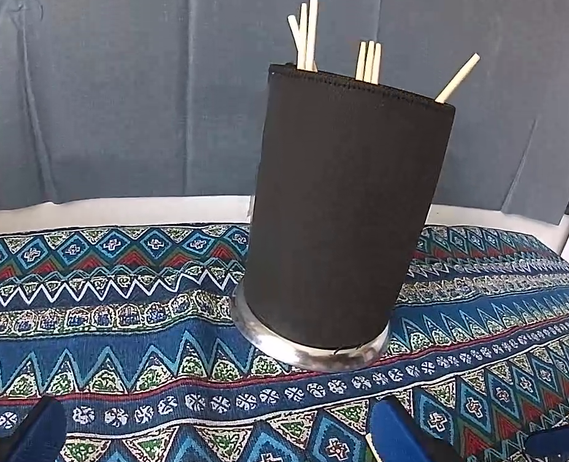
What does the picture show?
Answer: A black cylindrical container with a silver base and several thin wooden sticks poking out stands on a colourful patterned cloth in front of a grey-blue fabric backdrop.
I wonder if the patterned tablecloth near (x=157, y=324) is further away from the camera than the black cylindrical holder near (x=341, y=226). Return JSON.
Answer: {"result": true}
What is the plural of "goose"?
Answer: Geese
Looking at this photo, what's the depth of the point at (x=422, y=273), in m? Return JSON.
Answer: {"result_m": 0.351}
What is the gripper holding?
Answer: Nothing
